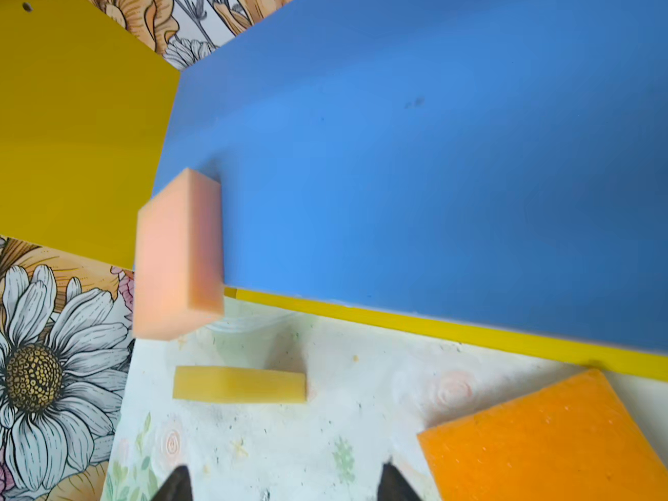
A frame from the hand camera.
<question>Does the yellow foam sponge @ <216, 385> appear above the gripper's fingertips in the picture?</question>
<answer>Yes.</answer>
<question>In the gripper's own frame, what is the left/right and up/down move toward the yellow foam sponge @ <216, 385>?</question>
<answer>50 mm left; 98 mm down.</answer>
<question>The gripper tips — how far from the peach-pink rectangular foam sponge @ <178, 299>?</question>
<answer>Roughly 143 mm.</answer>
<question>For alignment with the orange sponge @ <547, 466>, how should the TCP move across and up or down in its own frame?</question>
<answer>155 mm right; 88 mm down.</answer>
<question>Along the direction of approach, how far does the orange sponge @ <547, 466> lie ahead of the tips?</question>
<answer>Roughly 71 mm.</answer>
